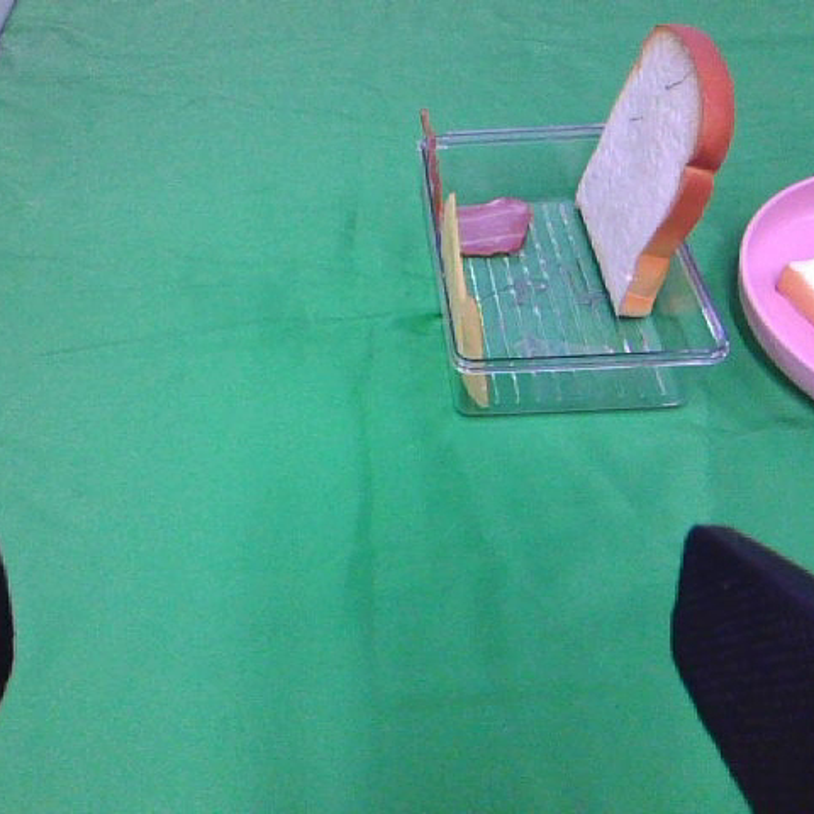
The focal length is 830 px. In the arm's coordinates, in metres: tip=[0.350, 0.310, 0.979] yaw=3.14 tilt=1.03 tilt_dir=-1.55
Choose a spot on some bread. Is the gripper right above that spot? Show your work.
Bread: at (646, 178)
Going straight down, the gripper lands: below the image
Gap right in the image ≈ 0.160 m
Gap up in the image ≈ 0.304 m
Image right, in the arm's axes = (cos(yaw), sin(yaw)) = (cos(3.14), sin(3.14)) = (-1.000, 0.002)
Image up, in the arm's axes = (-sin(yaw), cos(yaw)) = (-0.002, -1.000)
Move = gap right × image right + gap up × image up = 0.160 × (-1.000, 0.002) + 0.304 × (-0.002, -1.000) = (-0.161, -0.304) m
Goal = tip + move = (0.350, 0.310) + (-0.161, -0.304) = (0.189, 0.006) m
Distance to move = √((-0.161)² + (-0.304)²) = 0.344 m
Lined up (within 0.02 m)? 0.344 ≥ 0.02, so no
